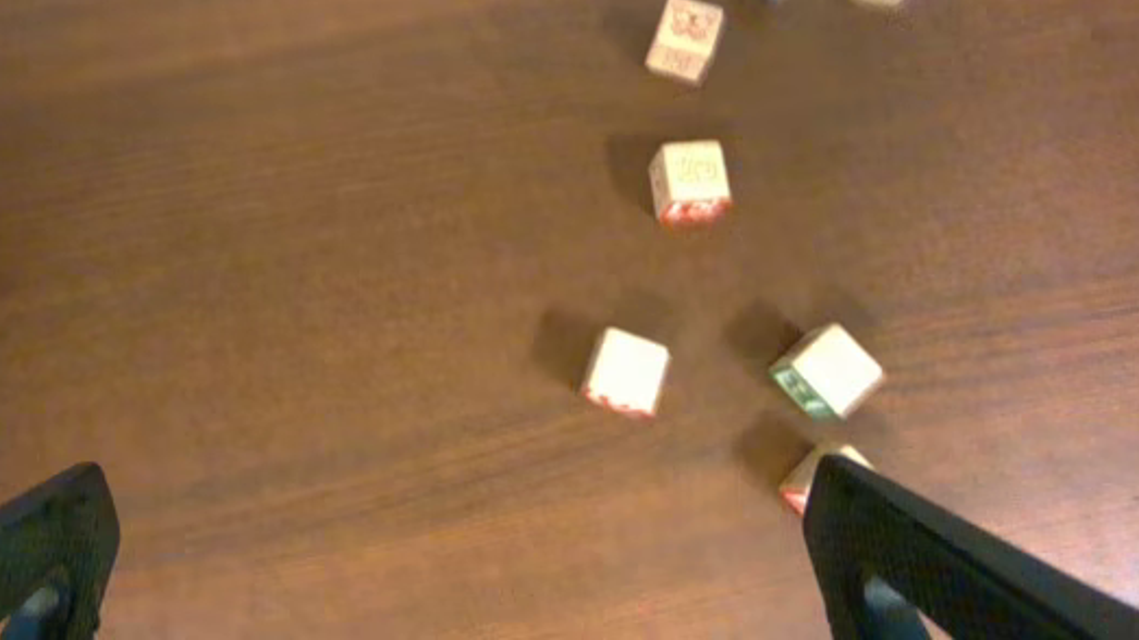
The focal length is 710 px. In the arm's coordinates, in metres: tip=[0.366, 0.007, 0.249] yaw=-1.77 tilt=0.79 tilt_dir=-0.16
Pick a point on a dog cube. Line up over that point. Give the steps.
Dog cube: pixel (828, 375)
Where the gripper would land: (484, 497)
Offset right in the image ~ 0.159 m
Offset up in the image ~ 0.053 m
Image right, in the arm's axes = (cos(yaw), sin(yaw)) = (cos(-1.77), sin(-1.77)) = (-0.198, -0.980)
Image up, in the arm's axes = (-sin(yaw), cos(yaw)) = (0.980, -0.198)
Move = offset right * image right + offset up * image up = 0.159 * (-0.198, -0.980) + 0.053 * (0.980, -0.198) = (0.020, -0.166) m
Goal = tip + move = (0.366, 0.007) + (0.020, -0.166) = (0.386, -0.159) m
Length of the move = sqrt(0.020**2 + (-0.166)**2) = 0.167 m
Already lined up (within 0.02 m)? 0.167 >= 0.02, so no
